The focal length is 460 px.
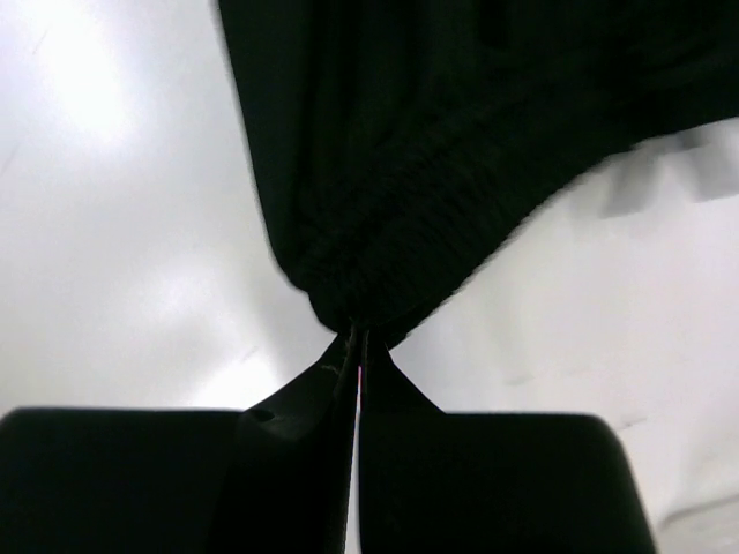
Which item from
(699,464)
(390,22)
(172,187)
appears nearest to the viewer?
(390,22)

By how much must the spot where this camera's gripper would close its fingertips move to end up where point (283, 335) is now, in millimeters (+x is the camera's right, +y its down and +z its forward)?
(-48, 15, 102)

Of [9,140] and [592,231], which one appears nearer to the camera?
[9,140]

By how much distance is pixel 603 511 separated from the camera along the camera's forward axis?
0.097ft

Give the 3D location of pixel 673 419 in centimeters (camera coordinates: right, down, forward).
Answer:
(19.6, 9.7, 29.9)

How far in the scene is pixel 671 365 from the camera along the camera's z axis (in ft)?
0.93

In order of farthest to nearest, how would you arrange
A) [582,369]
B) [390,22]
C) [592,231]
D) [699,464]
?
[699,464]
[582,369]
[592,231]
[390,22]

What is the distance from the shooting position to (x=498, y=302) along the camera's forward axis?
0.850ft

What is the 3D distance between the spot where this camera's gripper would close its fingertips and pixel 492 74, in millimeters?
131

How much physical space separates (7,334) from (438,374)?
0.24 metres

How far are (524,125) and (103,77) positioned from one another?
189 millimetres

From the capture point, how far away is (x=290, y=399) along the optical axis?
0.08 metres

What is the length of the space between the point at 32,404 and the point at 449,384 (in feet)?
0.78

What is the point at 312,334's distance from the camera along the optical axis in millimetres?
253

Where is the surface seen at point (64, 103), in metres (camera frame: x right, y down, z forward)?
(-0.144, -0.078, 0.204)

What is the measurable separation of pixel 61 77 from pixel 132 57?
0.03 metres

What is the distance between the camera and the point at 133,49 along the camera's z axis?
0.657 ft

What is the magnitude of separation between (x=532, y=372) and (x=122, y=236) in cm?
24.2

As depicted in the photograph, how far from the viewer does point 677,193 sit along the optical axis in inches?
9.76

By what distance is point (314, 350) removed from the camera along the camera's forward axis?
257mm

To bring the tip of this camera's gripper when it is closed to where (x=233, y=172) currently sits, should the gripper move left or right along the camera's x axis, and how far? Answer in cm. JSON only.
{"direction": "left", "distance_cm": 6.6}

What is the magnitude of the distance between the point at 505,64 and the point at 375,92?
0.194ft

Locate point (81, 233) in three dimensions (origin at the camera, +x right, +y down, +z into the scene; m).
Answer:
(-0.149, -0.020, 0.223)

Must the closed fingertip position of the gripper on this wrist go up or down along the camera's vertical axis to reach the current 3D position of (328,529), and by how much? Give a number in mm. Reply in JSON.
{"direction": "down", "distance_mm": 22}

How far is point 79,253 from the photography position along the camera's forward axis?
227 millimetres

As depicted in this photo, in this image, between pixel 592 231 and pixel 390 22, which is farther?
pixel 592 231

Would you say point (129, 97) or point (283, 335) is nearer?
point (129, 97)
